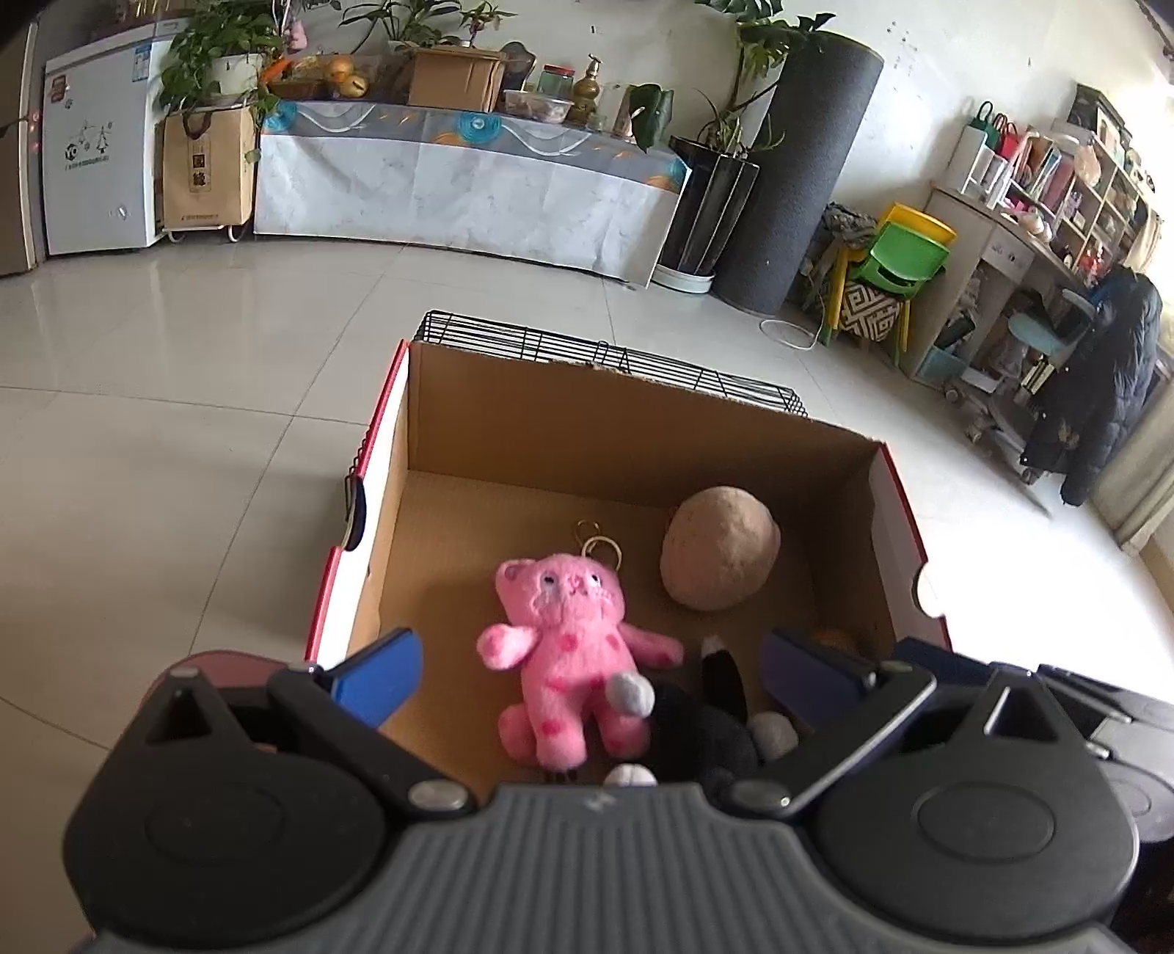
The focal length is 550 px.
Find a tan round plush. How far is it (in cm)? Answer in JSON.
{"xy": [719, 547], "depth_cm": 32.2}
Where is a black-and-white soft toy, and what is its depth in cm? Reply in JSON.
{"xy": [708, 727], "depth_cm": 26.7}
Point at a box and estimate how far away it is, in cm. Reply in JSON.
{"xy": [734, 439], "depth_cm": 34.6}
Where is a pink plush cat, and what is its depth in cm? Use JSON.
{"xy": [568, 653], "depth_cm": 28.0}
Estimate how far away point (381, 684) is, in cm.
11.4
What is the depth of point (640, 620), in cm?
34.8
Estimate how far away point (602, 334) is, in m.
1.247
